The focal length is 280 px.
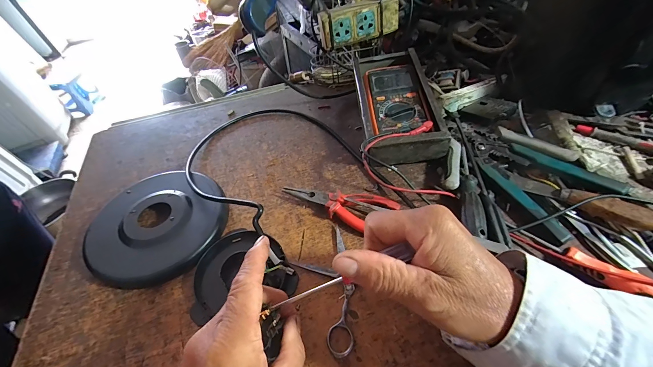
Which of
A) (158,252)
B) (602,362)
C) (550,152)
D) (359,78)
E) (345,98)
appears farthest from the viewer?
(345,98)

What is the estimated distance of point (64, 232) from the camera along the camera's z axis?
34.6 centimetres

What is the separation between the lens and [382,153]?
37.7 cm

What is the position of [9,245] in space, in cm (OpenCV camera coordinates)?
(-62.0, 12.2, 54.1)

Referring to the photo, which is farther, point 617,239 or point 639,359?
point 617,239

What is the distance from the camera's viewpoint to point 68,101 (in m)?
2.004

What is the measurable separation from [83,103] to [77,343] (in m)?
2.511

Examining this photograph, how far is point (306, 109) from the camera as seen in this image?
0.509 metres

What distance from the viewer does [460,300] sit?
0.538ft

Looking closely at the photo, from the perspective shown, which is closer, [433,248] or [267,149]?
[433,248]

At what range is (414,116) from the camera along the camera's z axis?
0.403m

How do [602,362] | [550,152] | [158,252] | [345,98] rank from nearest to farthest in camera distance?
1. [602,362]
2. [158,252]
3. [550,152]
4. [345,98]

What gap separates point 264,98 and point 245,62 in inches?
56.22

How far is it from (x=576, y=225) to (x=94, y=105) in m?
2.850

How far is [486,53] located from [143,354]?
2.058 ft

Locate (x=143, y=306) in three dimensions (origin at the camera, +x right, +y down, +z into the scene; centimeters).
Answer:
(-18.8, 12.7, 28.4)

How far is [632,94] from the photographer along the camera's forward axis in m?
0.378

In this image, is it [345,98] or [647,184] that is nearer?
[647,184]

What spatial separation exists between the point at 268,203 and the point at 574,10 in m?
0.495

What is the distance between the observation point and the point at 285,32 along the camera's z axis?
0.986 meters

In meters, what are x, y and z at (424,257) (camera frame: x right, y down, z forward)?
(0.061, 0.046, 0.172)

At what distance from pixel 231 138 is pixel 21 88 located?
6.713ft

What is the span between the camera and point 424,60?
0.526m
